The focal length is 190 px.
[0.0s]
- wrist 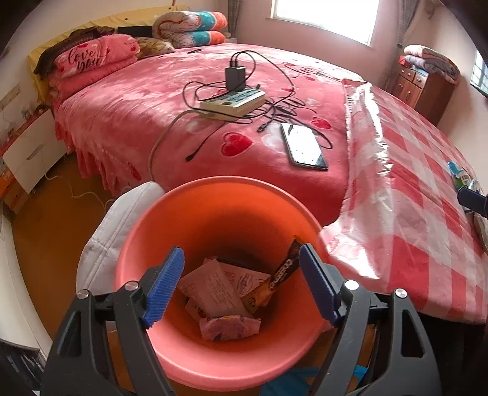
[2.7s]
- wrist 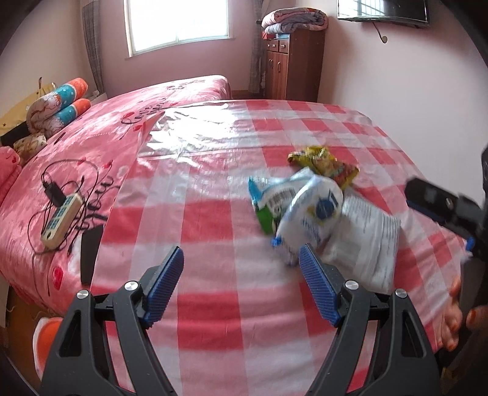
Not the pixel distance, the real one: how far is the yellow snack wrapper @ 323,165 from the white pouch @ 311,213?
96mm
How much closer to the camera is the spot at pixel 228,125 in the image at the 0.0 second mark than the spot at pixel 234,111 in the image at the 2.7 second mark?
68mm
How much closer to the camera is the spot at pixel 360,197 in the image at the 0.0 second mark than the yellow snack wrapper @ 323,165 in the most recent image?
45mm
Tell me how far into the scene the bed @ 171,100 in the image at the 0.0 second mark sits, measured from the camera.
430mm
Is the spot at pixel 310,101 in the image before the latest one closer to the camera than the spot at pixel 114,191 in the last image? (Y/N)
N
